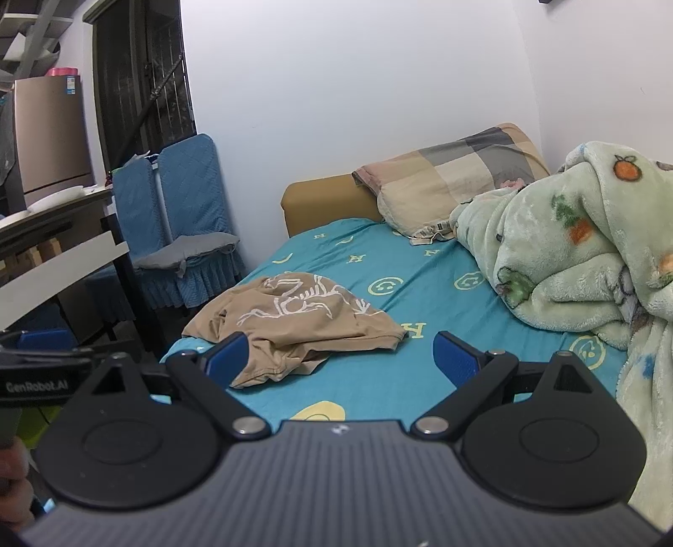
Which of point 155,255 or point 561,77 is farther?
point 155,255

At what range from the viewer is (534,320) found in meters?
0.407

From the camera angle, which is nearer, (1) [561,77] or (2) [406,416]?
(2) [406,416]

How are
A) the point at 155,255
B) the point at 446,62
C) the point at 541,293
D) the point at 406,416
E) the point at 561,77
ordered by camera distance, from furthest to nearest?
the point at 155,255
the point at 446,62
the point at 561,77
the point at 541,293
the point at 406,416

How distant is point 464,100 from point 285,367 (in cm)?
117.4

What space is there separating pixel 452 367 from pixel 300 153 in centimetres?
128.2

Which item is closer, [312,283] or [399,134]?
[312,283]

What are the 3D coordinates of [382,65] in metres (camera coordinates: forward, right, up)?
(1.078, 0.165, 0.786)

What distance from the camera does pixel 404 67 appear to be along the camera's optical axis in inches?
41.95

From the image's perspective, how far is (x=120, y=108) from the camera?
4.798 feet

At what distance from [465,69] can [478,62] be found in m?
0.073

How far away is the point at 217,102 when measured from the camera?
4.132 ft

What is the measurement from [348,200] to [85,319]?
5.179 feet

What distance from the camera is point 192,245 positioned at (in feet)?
4.020

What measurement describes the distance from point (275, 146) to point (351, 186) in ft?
1.366

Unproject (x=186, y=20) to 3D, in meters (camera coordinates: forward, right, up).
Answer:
(1.107, -0.805, 1.247)

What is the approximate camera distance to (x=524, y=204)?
0.452m

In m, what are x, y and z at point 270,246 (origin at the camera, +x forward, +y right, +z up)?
(1.454, -0.339, 0.070)

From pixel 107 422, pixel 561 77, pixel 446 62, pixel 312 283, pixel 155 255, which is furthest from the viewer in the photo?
pixel 155 255

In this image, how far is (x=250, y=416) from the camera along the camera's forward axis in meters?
0.059

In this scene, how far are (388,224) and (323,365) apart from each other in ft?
2.374

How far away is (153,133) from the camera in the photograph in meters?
1.492

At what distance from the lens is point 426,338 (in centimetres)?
46.2
